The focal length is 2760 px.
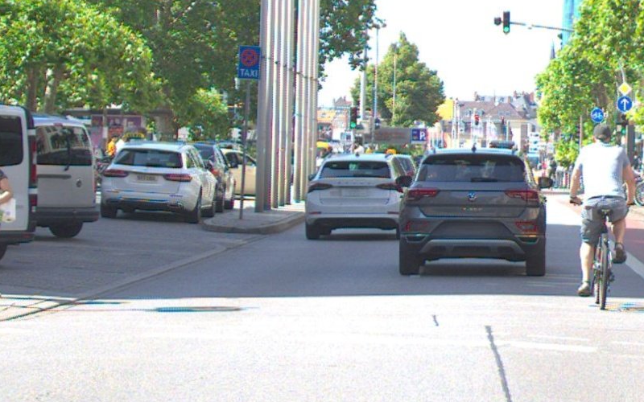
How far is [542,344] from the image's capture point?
20.9 metres

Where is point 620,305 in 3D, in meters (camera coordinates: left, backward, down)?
(-2.89, -26.66, 1.01)

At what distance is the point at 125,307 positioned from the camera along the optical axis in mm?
26289

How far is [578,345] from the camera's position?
21.0m

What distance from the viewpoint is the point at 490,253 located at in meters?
32.5

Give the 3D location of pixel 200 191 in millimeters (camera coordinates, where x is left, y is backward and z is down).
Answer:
(2262, -51532, -172)

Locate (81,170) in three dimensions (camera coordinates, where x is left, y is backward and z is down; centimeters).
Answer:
(352, -4070, -45)

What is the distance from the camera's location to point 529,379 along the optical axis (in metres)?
17.5

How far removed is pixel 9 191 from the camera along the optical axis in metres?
27.2

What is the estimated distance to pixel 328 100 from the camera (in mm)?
70845

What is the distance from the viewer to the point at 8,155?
27.4 m

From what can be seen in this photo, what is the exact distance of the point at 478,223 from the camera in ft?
105
